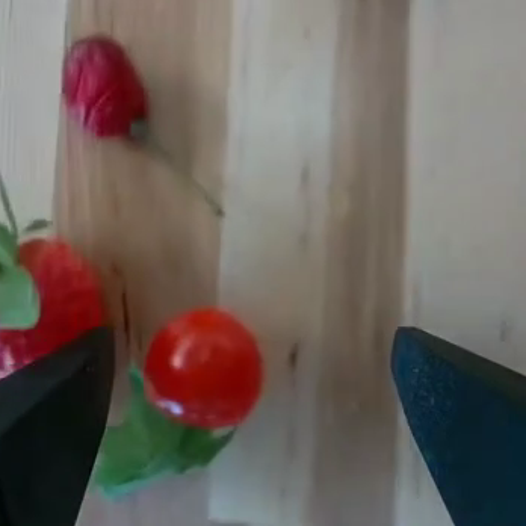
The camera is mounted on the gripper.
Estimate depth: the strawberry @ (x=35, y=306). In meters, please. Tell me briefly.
Measured from the camera, the strawberry @ (x=35, y=306) is 0.102 meters away.
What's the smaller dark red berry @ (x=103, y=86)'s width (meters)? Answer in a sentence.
The span of the smaller dark red berry @ (x=103, y=86) from edge to edge is 0.019 meters.
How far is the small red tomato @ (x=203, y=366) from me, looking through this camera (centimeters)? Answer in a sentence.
Relative to the camera, the small red tomato @ (x=203, y=366) sits at a depth of 10.1 centimeters.
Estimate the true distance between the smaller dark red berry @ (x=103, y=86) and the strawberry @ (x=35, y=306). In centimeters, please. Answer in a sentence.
A straight line from the smaller dark red berry @ (x=103, y=86) to the strawberry @ (x=35, y=306) would be 5.1 centimeters long.
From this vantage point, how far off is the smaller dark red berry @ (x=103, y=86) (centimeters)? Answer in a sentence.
The depth of the smaller dark red berry @ (x=103, y=86) is 11.1 centimeters.
